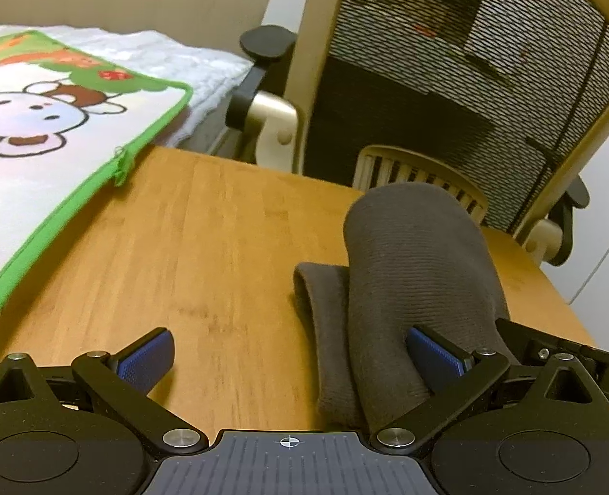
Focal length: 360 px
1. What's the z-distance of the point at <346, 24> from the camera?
Approx. 37.2 centimeters
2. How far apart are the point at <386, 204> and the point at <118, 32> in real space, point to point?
Approx. 119.6 centimeters
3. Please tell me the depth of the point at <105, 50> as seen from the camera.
Approx. 64.2 centimeters
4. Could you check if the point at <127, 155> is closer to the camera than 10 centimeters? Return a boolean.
False
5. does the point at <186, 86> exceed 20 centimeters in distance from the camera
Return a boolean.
True
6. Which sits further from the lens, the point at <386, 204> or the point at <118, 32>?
The point at <118, 32>
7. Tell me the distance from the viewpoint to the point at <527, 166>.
Approx. 42.8 centimeters
